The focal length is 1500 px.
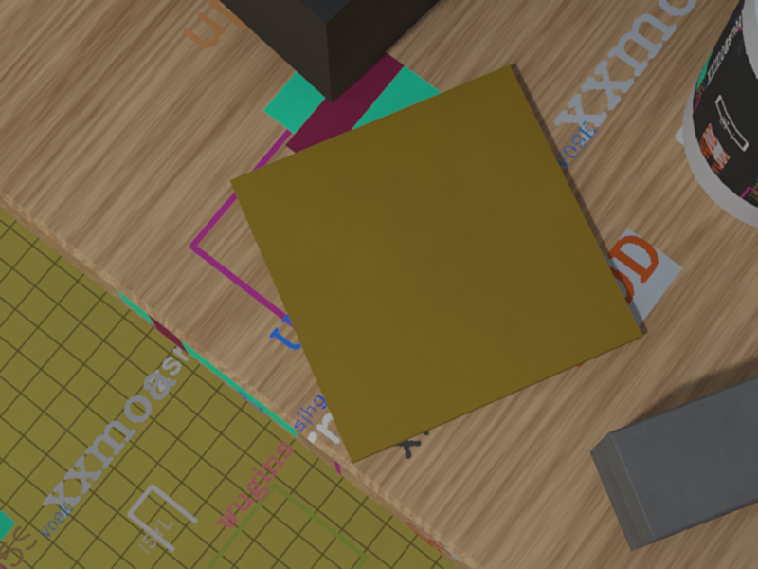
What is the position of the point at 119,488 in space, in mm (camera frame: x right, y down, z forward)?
(-178, 140, 1030)

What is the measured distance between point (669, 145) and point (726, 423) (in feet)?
0.32

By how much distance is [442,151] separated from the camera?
44.3cm

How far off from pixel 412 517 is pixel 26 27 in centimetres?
18.8

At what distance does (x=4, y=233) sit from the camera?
1.07 meters

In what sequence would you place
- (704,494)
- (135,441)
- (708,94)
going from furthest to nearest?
(135,441) > (708,94) > (704,494)

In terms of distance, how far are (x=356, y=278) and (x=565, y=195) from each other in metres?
0.07

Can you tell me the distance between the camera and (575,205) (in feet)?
1.44

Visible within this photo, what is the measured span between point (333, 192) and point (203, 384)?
2.053ft

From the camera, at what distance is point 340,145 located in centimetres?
44.3

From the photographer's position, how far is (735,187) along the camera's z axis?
1.389 feet

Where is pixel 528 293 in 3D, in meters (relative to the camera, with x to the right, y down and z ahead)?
(0.043, 0.003, 0.432)

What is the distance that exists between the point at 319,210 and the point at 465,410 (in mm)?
72

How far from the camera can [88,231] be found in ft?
1.44

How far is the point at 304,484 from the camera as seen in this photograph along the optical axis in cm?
103.1

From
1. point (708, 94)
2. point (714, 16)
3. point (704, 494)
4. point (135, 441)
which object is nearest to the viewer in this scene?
point (704, 494)

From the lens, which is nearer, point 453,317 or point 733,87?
point 733,87

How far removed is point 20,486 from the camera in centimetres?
103.0

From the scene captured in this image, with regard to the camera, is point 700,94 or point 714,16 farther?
point 714,16

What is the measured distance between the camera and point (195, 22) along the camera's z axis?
0.46 m

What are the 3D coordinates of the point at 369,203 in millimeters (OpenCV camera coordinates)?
(-3, -24, 439)

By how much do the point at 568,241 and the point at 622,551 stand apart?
0.09 meters

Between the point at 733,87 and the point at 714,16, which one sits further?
the point at 714,16
